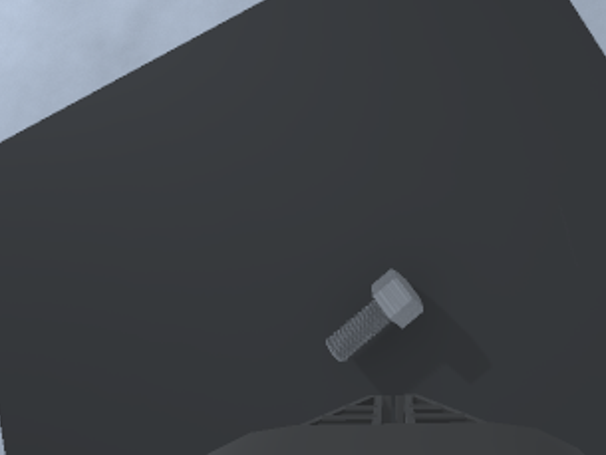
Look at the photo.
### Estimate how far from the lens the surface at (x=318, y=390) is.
About 23.6 cm from the camera.

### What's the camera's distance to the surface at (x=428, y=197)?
Close to 22.6 cm.

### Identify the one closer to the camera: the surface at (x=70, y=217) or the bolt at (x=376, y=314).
The bolt at (x=376, y=314).

